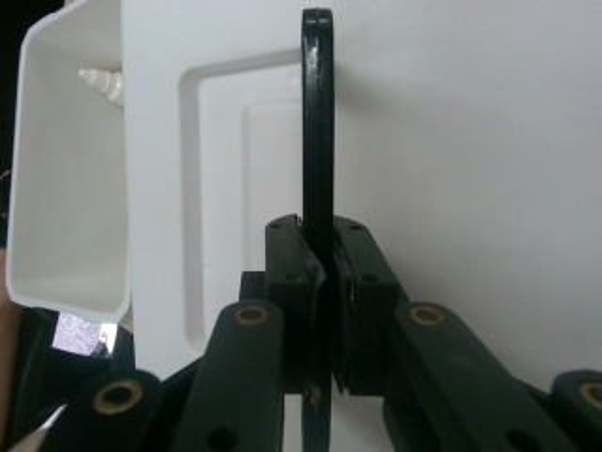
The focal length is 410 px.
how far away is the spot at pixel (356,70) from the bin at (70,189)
34.1 cm
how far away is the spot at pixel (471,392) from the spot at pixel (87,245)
41.2 cm
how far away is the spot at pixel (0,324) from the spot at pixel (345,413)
55.1 cm
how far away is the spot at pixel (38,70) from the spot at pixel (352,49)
33.9 cm
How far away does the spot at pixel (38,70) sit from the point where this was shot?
35.2 cm
